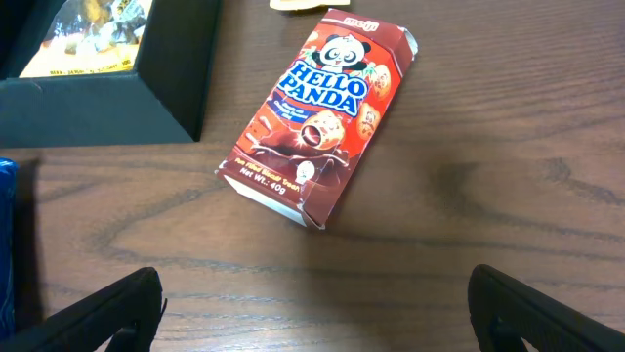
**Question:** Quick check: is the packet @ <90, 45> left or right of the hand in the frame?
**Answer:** left

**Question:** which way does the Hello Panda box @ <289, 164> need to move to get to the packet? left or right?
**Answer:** left

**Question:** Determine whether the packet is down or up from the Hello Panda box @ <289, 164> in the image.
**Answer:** up

